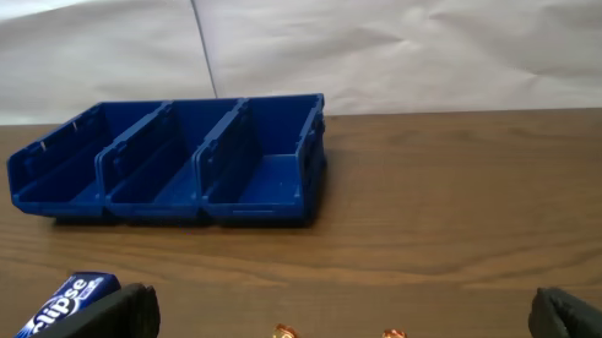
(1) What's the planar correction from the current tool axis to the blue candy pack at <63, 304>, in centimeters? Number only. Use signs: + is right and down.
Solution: [-21.3, 15.6]
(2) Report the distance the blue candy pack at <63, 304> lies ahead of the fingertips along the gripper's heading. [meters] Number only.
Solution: 0.133
